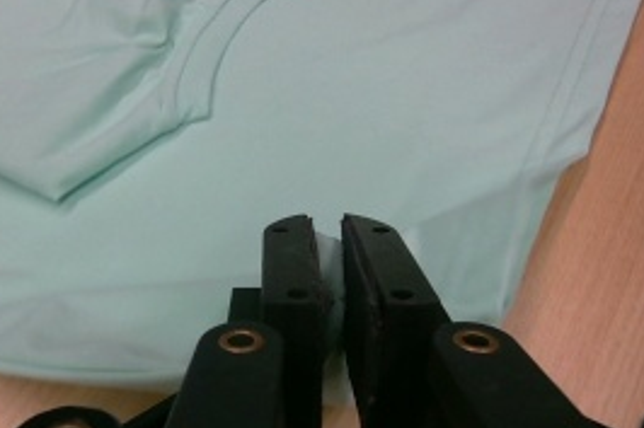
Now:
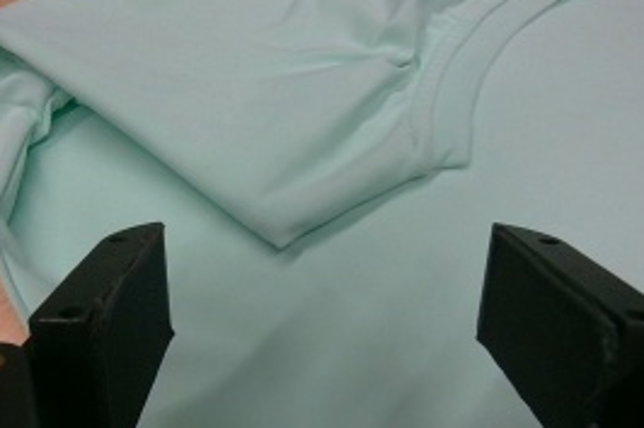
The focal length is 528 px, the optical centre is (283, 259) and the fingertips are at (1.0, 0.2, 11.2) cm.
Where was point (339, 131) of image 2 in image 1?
[102, 106]
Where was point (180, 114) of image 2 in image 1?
out of view
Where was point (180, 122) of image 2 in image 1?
out of view
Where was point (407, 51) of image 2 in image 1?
[161, 36]
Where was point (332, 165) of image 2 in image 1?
[95, 133]
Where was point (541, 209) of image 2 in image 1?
[268, 141]
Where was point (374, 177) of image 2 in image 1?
[126, 137]
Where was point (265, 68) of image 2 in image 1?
[40, 66]
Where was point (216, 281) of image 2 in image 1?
[5, 233]
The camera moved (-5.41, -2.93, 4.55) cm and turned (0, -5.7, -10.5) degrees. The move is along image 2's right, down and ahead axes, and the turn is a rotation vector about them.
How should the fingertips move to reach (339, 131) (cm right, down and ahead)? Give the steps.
In image 1: (102, 106)
Lens distortion: small
Without the rotation = (102, 106) rotated by (0, 5.7, 10.5) degrees = (188, 85)
Parallax in x = 188 - 339 = -151 px
Pixels from centre = 188 - 283 = -95 px
Depth = (focal length * move right - pixels from centre * move ahead) / parallax = (528 * (-5.41) - (-95) * 4.55) / (-151) = (-2856.48 - (-432.25)) / (-151) = -2424.23 / (-151) = 16.1 cm
Right of the camera = (x - centre x) * depth / focal length = (339 - 283) * 16.1 / 528 = 1.7 cm
Down from the camera = (y - centre y) * depth / focal length = (131 - 259) * 16.1 / 528 = -3.9 cm
Offset = (right, down, depth) - fingertips = (1.7, -3.9, 16.1) - (1.0, 0.2, 11.2) = (0.7, -4.1, 4.9) cm
Would the fingertips close on that exact spot? no
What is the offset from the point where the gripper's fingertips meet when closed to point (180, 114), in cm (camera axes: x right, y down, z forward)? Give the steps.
In image 1: out of view, so can't triangulate
Depth: about 16.6 cm
Right of the camera = (x - centre x) * depth / focal length = (180 - 283) * 16.6 / 528 = -3.2 cm
Down from the camera = (y - centre y) * depth / focal length = (114 - 259) * 16.6 / 528 = -4.6 cm
Offset = (right, down, depth) - fingertips = (-3.2, -4.6, 16.6) - (1.0, 0.2, 11.2) = (-4.2, -4.8, 5.4) cm
Would the fingertips close on that exact spot? no
